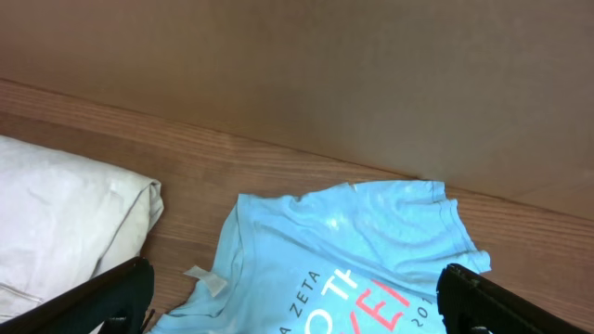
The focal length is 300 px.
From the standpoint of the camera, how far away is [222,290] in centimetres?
37.1

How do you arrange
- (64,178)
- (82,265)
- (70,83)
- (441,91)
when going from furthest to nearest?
(70,83)
(64,178)
(82,265)
(441,91)

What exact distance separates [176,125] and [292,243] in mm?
245

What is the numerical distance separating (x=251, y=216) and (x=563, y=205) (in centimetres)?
45.8

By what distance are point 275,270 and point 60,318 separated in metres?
0.345

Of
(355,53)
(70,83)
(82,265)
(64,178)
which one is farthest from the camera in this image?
(70,83)

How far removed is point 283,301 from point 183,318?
12.1 centimetres

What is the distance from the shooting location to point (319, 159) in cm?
46.1

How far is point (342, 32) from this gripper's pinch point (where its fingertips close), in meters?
0.191

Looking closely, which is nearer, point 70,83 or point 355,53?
point 355,53

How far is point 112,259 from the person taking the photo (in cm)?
31.5

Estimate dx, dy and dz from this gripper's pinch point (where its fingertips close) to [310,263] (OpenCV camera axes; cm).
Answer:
(1.7, 9.2, 30.4)

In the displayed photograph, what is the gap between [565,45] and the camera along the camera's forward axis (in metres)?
0.195

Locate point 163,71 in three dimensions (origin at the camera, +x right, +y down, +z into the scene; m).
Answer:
(-0.148, -0.106, 0.331)

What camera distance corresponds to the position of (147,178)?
356mm

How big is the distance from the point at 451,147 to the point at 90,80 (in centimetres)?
45.8

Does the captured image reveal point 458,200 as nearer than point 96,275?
No

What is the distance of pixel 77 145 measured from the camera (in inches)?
16.62

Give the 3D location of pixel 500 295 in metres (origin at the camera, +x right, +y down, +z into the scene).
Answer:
(0.048, 0.030, 0.070)

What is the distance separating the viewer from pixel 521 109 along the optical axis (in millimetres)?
263

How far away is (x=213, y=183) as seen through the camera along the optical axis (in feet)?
1.398

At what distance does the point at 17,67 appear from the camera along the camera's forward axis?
1.300 ft

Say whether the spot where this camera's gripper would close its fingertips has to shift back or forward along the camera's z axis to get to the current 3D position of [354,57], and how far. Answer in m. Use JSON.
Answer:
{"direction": "forward", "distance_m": 0.151}

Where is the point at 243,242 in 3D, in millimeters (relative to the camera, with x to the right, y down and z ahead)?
(-71, 97, 392)

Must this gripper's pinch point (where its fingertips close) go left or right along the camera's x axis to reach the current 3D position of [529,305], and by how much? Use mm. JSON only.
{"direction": "right", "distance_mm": 52}

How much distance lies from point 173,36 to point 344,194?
29.1cm
